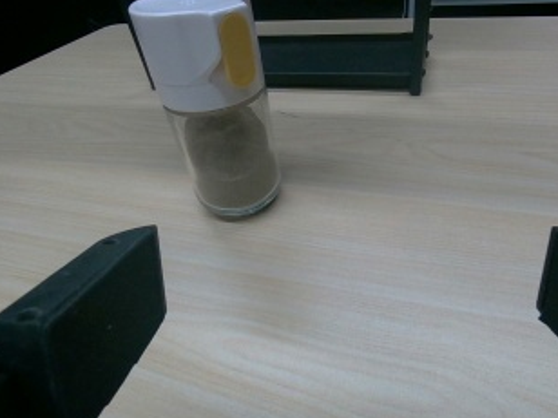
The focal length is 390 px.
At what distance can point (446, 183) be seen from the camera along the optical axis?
253 mm

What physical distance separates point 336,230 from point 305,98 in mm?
187

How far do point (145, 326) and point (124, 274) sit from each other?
0.046 feet

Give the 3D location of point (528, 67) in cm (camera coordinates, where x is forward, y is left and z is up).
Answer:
(37.1, -24.9, 14.1)

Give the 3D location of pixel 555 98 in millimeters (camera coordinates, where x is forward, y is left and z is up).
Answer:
(320, -239, 96)

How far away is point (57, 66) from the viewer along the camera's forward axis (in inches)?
21.72

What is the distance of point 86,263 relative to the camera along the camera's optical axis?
0.074 meters

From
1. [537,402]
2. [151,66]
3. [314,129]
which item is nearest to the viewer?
[537,402]

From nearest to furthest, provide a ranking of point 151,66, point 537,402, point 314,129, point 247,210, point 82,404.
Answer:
point 82,404
point 537,402
point 151,66
point 247,210
point 314,129

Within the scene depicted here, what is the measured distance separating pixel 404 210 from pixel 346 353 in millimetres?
104

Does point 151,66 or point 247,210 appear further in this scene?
point 247,210

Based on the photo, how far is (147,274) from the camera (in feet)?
0.275

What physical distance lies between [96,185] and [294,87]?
208 millimetres

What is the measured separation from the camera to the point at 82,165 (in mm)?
335

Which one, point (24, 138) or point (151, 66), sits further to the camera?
point (24, 138)

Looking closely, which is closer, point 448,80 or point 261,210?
point 261,210

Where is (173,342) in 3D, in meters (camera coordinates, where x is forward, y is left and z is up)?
(0.191, 0.050, -0.064)

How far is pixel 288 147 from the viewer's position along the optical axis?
31.4 cm

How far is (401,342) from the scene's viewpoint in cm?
17.2

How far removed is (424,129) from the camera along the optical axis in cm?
30.8

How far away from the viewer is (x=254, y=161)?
0.768 feet

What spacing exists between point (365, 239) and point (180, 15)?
0.147 m

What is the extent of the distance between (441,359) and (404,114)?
0.741ft
